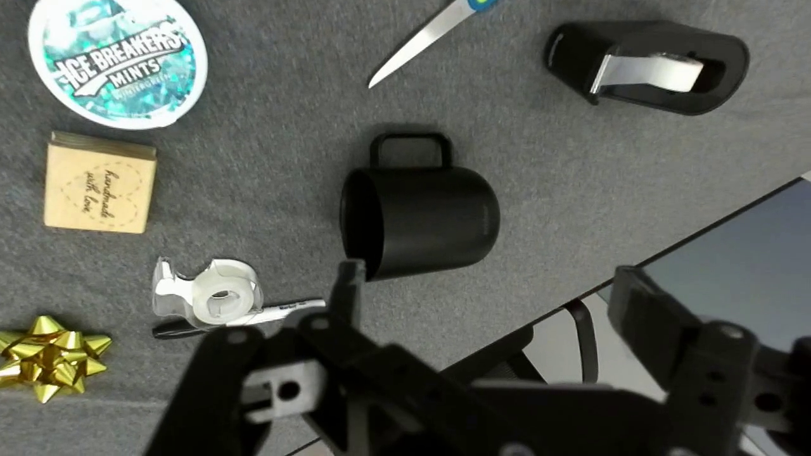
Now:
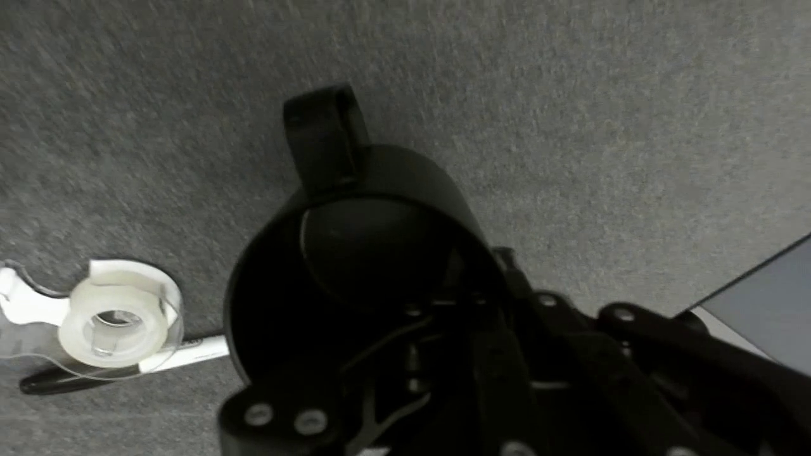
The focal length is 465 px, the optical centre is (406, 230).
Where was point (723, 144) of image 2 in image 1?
[599, 201]
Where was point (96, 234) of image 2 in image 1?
[219, 244]
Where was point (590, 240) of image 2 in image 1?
[510, 257]
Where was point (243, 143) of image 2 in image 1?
[314, 196]
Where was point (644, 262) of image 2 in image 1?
[543, 271]
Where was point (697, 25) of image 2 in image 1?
[585, 136]
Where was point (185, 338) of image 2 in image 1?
[251, 308]
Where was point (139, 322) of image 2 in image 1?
[236, 297]
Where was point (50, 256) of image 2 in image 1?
[189, 255]
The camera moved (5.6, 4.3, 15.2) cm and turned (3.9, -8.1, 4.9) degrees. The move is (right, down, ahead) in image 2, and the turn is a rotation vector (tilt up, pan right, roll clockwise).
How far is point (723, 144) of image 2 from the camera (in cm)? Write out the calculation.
In image 1: (599, 201)
Lens distortion: small
With the camera's turn undone = (599, 201) rotated by (-3.9, 8.1, -4.9) degrees = (678, 211)
Disparity in y = 211 − 144 = 67 px
Pixels from centre = 211 − 230 = -19 px
Depth = (focal length × move down − pixels from centre × move ahead) ÷ disparity = (465 × 4.3 − (-19) × 15.2) ÷ 67 = (1999.5 − (-288.8)) ÷ 67 = 2288.3 ÷ 67 = 34.2 cm
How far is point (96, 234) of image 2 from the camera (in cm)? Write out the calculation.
In image 1: (219, 244)
Lens distortion: small
With the camera's turn undone = (219, 244) rotated by (-3.9, 8.1, -4.9) degrees = (294, 287)
Disparity in x = 294 − 96 = 198 px
Pixels from centre = 294 − 406 = -112 px
Depth = (focal length × move right − pixels from centre × move ahead) ÷ disparity = (465 × 5.6 − (-112) × 15.2) ÷ 198 = (2604 − (-1702.4)) ÷ 198 = 4306.4 ÷ 198 = 21.7 cm
